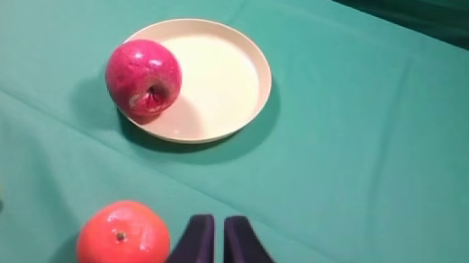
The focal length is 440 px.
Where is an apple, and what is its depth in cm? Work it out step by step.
Position in the image: (143, 71)
Opposite edges: (143, 39), (143, 116)
Size in pixels = 116 − 39 = 77 px
True size ≈ 7.7 cm
Distance = focal length × true size ÷ size in pixels = 440 × 7.7 ÷ 77 = 44.0 cm
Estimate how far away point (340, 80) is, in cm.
54.8
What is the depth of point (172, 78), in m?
0.440
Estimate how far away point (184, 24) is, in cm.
56.0
